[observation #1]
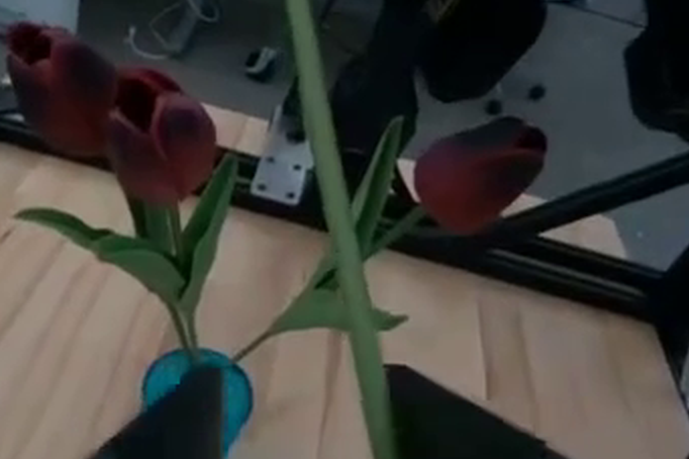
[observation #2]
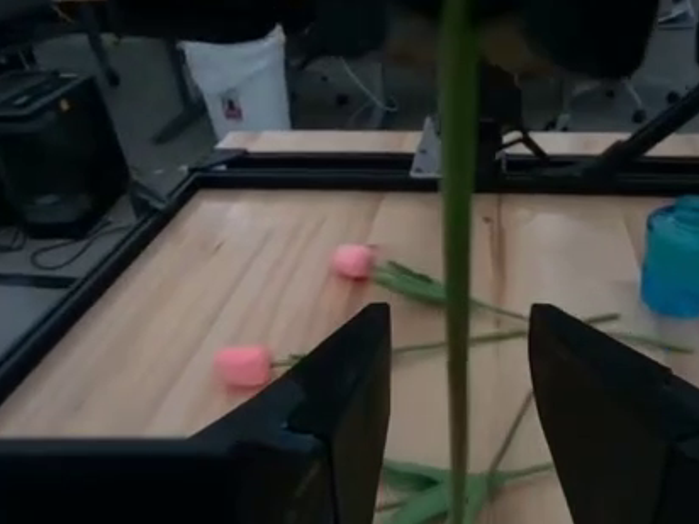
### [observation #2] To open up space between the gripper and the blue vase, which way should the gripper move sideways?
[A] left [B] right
[A]

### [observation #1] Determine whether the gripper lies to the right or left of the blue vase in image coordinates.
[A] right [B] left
[A]

